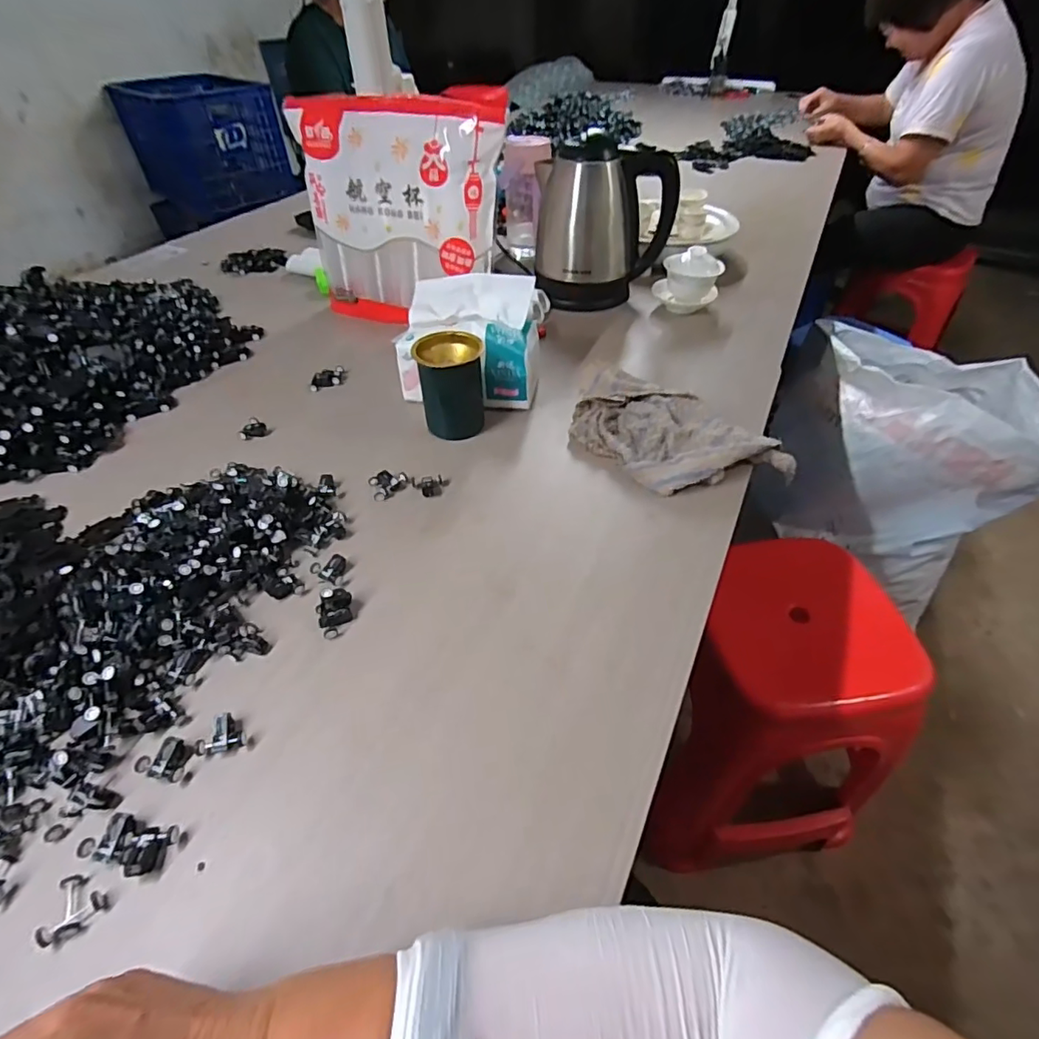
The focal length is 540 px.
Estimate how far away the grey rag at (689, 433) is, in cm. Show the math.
Edge pixels: (595, 376), (788, 480)
Real span ≈ 24.0 cm
Span in the image = √((788 - 595)² + (480 - 376)²) = 219 px
Distance = focal length · real span / span in the image = 540 · 24.0 / 219 = 59.2 cm
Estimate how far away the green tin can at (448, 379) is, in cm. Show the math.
Edge pixels: (446, 330), (450, 440)
Real span ≈ 12.7 cm
Span in the image = √((450 - 446)² + (440 - 330)²) = 110 px
Distance = focal length · real span / span in the image = 540 · 12.7 / 110 = 62.3 cm
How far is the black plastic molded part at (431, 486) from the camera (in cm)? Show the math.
Edge pixels: (411, 485), (449, 480)
Real span ≈ 4.0 cm
Span in the image = √((449 - 411)² + (485 - 480)²) = 38 px
Distance = focal length · real span / span in the image = 540 · 4.0 / 38 = 56.8 cm
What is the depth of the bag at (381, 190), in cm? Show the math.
Edge pixels: (394, 93), (394, 322)
Real span ≈ 32.5 cm
Span in the image = 322 - 93 = 229 px
Distance = focal length · real span / span in the image = 540 · 32.5 / 229 = 76.6 cm
